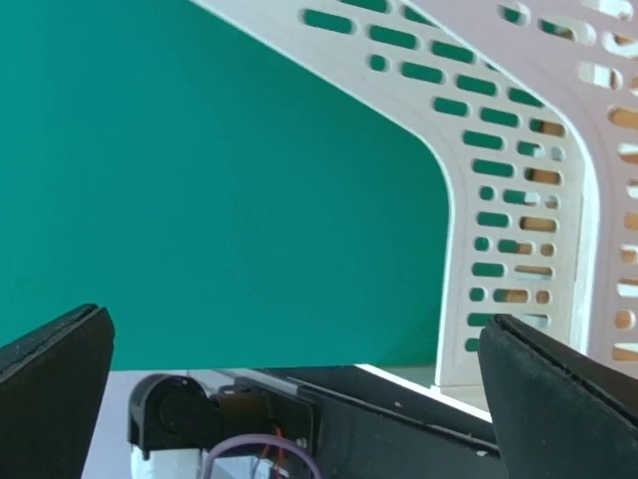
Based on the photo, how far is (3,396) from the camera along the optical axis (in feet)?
0.31

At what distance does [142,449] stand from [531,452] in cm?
51.4

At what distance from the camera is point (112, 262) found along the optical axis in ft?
0.90

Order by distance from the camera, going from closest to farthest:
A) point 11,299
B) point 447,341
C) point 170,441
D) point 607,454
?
point 607,454 < point 11,299 < point 447,341 < point 170,441

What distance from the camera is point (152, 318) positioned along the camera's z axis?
28.5cm

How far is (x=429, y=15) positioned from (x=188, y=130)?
0.426 feet

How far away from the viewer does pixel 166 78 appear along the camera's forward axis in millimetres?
274

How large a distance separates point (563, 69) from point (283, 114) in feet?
0.42

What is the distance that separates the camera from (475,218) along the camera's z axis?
30.8cm

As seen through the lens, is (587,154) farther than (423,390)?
No

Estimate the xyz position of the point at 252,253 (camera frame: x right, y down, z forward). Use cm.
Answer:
(-3.2, 0.7, 30.5)

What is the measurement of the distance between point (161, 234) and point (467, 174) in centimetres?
14.3

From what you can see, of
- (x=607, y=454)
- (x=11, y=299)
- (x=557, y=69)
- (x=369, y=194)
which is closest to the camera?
(x=607, y=454)

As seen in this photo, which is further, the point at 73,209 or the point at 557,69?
the point at 73,209

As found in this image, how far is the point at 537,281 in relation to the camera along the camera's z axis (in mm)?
331

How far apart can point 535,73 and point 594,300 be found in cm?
8.3

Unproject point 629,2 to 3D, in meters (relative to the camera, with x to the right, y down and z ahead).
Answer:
(0.108, -0.082, 0.227)

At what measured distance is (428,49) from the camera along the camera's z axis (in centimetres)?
28.6

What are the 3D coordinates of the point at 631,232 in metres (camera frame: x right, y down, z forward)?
(0.113, -0.002, 0.237)

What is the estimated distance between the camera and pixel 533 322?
1.091 ft

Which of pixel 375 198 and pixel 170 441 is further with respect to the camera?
pixel 170 441

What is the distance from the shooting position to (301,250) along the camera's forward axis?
0.32 metres

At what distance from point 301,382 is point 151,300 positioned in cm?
35.3
